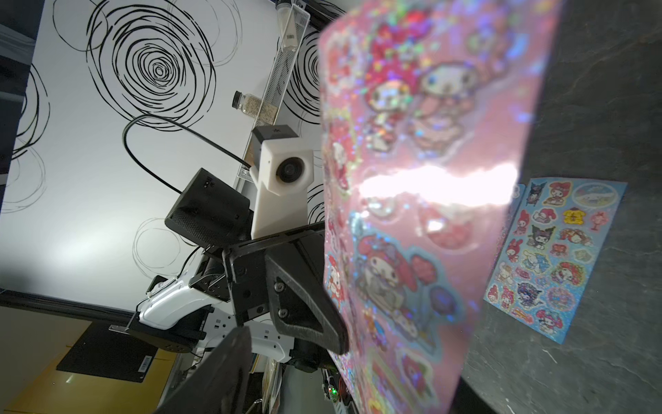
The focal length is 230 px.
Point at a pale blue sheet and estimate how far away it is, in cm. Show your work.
Position in the image: (555, 262)
Edges: (518, 320), (576, 178)
Size in pixels = √((576 − 518)² + (320 − 178)²) = 153 px
Real size ≈ 17.1 cm
Distance from the camera = focal length × real size / size in pixels = 230 × 17.1 / 153 = 25.7 cm
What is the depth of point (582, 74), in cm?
30.0
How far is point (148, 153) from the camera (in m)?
0.672
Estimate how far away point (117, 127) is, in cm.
64.2
